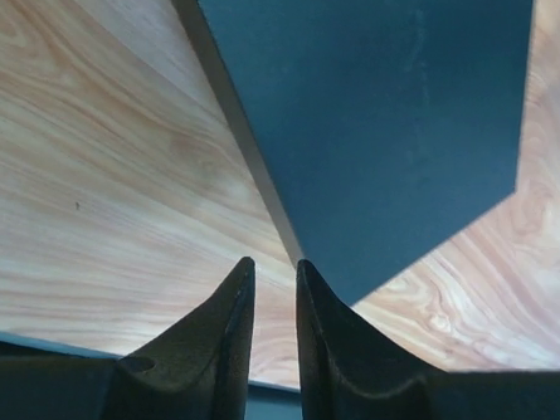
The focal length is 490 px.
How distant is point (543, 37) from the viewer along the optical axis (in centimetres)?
20.0

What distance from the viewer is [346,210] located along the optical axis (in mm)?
160

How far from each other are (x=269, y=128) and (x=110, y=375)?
0.321ft

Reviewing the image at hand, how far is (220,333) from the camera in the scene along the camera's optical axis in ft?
0.288

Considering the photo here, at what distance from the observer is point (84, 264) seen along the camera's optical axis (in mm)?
153

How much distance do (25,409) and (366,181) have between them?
0.441ft

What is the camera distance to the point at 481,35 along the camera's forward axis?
14.3cm

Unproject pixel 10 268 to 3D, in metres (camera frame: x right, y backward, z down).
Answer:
(-0.078, -0.141, 0.017)

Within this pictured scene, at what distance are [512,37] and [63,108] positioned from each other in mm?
133

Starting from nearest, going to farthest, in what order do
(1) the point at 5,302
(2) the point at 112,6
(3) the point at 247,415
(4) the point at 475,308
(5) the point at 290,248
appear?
(2) the point at 112,6 → (1) the point at 5,302 → (5) the point at 290,248 → (3) the point at 247,415 → (4) the point at 475,308

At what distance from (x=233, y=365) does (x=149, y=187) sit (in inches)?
3.17

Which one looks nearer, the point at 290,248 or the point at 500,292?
the point at 290,248

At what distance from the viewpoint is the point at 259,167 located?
0.140 metres

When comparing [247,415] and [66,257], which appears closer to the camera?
[66,257]

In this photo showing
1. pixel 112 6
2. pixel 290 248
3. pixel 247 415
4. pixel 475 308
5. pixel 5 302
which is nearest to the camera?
pixel 112 6

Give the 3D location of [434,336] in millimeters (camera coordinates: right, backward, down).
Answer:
(104, -331, 85)

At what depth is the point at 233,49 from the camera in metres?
0.106

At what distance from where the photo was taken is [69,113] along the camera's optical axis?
0.123 metres

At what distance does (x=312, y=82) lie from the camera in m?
0.123

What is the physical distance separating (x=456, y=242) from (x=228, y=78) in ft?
0.641

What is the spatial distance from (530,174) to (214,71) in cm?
20.9

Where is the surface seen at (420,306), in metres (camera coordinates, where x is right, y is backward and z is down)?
(0.084, -0.292, 0.057)

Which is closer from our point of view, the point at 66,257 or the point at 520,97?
the point at 66,257
